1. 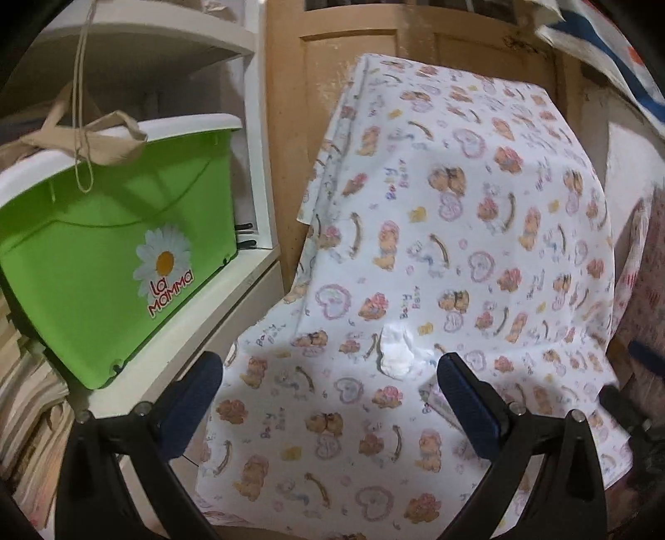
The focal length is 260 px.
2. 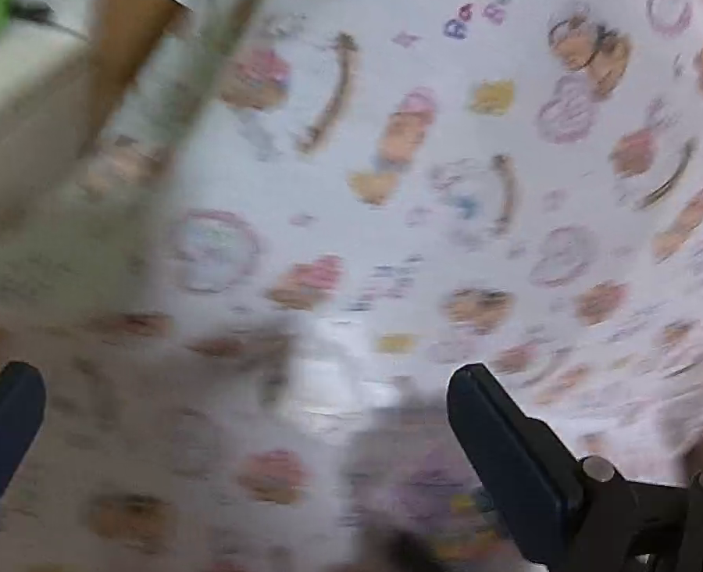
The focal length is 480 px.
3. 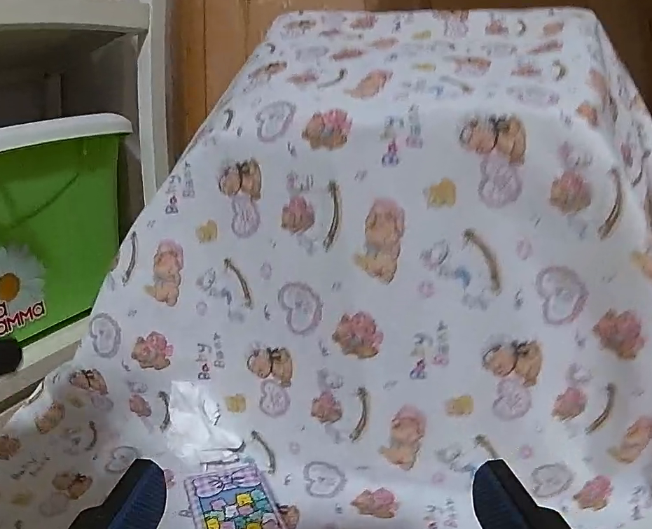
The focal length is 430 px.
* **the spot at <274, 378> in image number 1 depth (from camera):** 28 centimetres.
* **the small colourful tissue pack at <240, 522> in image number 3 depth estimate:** 22 centimetres.
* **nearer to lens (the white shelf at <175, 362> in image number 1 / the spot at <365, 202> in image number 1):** The spot at <365, 202> in image number 1.
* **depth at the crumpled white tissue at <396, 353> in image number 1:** 27 centimetres.
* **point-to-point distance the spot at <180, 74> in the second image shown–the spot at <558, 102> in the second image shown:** 25 centimetres.
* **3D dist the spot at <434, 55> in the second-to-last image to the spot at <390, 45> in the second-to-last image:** 2 centimetres.
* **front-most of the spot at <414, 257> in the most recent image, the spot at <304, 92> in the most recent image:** The spot at <414, 257> in the most recent image.
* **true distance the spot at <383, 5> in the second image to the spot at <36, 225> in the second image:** 17 centimetres.
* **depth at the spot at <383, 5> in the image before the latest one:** 13 centimetres.
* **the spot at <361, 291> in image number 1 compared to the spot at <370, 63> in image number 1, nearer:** The spot at <361, 291> in image number 1.
